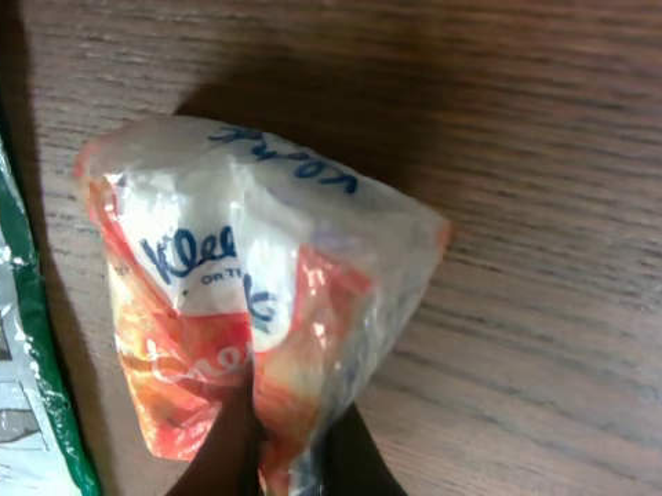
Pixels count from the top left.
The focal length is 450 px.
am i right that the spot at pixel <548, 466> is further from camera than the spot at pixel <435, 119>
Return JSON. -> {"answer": true}
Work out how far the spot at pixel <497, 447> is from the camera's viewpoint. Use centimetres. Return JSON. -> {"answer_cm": 10.0}
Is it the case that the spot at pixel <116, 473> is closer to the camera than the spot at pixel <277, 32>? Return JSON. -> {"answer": false}
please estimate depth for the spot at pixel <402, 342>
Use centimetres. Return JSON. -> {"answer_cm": 9.2}
